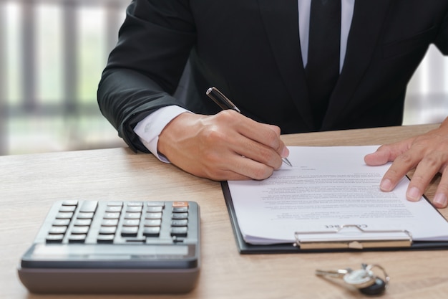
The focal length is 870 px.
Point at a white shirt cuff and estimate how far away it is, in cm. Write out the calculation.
Position in the image: (156, 127)
Opposite edges: (145, 146), (170, 105)
Apparent size = √((170 - 145)² + (146 - 105)²) = 48 px
Physical size ≈ 5.4 cm
Distance from the camera = focal length · physical size / apparent size = 870 · 5.4 / 48 = 97.9 cm
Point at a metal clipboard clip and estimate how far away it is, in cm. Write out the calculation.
Position in the image: (352, 239)
Opposite edges: (295, 239), (411, 237)
Apparent size = √((411 - 295)² + (239 - 237)²) = 116 px
Physical size ≈ 9.9 cm
Distance from the camera = focal length · physical size / apparent size = 870 · 9.9 / 116 = 74.2 cm
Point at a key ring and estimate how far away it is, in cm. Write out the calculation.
Position in the image: (361, 278)
Opposite edges: (315, 270), (388, 283)
Apparent size = √((388 - 315)² + (283 - 270)²) = 74 px
Physical size ≈ 5.7 cm
Distance from the camera = focal length · physical size / apparent size = 870 · 5.7 / 74 = 67.0 cm
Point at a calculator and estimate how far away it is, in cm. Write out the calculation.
Position in the image: (115, 249)
Opposite edges: (22, 256), (198, 240)
Apparent size = √((198 - 22)² + (256 - 240)²) = 177 px
Physical size ≈ 14.1 cm
Distance from the camera = focal length · physical size / apparent size = 870 · 14.1 / 177 = 69.3 cm
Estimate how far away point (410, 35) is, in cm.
120.1
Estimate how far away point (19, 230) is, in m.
0.778
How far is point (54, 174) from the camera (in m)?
0.920
